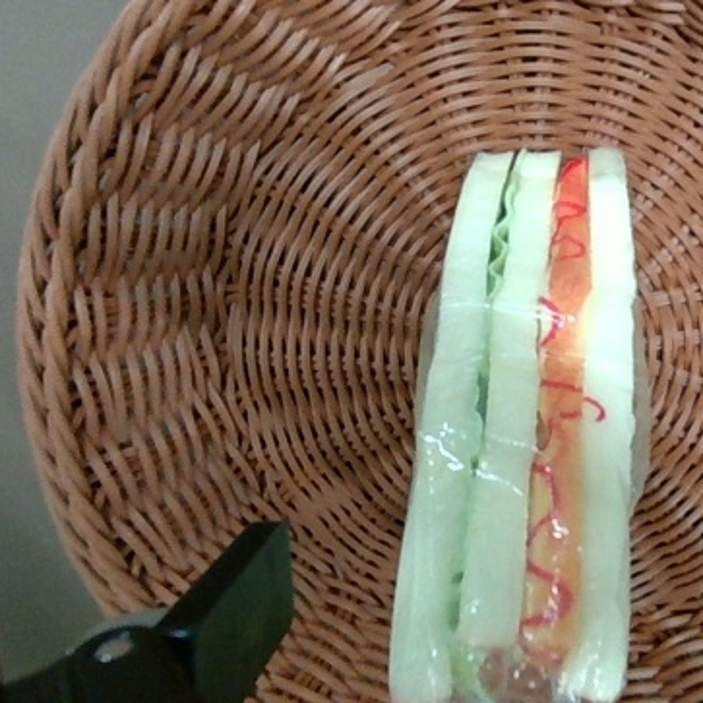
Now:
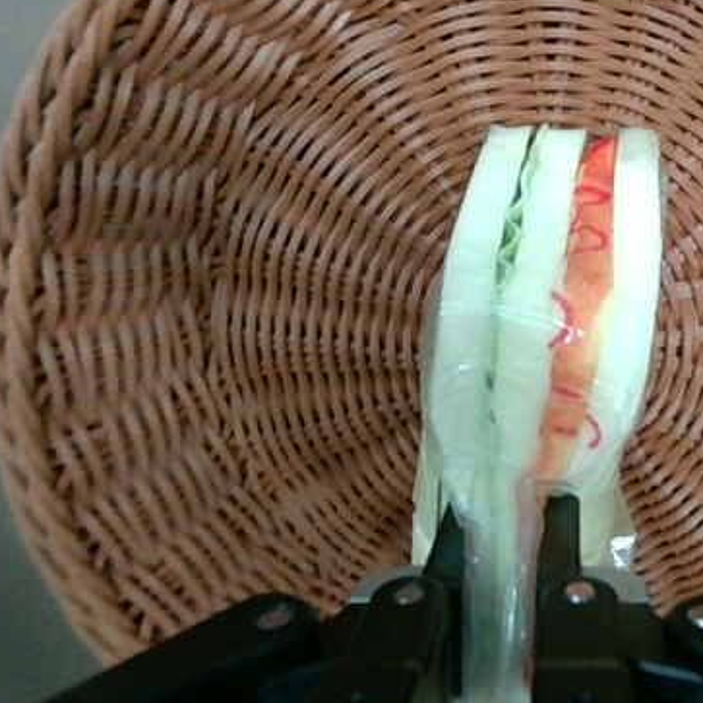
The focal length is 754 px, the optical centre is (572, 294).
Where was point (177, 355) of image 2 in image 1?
[197, 376]
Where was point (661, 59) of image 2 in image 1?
[632, 86]
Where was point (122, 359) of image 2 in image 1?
[148, 382]
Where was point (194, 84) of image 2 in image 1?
[205, 128]
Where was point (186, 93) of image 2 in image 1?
[198, 137]
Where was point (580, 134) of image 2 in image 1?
[555, 156]
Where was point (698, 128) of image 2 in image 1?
[668, 149]
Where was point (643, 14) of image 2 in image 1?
[615, 46]
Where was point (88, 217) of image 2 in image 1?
[113, 255]
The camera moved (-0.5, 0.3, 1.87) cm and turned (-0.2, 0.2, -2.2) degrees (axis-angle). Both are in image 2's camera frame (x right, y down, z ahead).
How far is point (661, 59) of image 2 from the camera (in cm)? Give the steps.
In image 1: (632, 86)
Lens distortion: small
Without the rotation = (632, 86) rotated by (0.2, -0.2, 2.2) degrees = (637, 86)
Disparity in y = 86 - 59 = 27 px
Pixels from centre = 86 - 294 = -208 px
Depth = (focal length × move down - pixels from centre × move ahead) / disparity = (754 × 0.3 - (-208) × 1.87) / 27 = (226.2 - (-388.96)) / 27 = 615.16 / 27 = 22.8 cm
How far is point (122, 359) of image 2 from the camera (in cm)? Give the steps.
In image 1: (148, 382)
Lens distortion: small
Without the rotation = (148, 382) rotated by (0.2, -0.2, 2.2) degrees = (142, 363)
Disparity in x = 142 - 122 = 20 px
Pixels from centre = 142 - 572 = -430 px
Depth = (focal length × move right - pixels from centre × move ahead) / disparity = (754 × (-0.5) - (-430) × 1.87) / 20 = (-377 - (-804.1)) / 20 = 427.1 / 20 = 21.4 cm
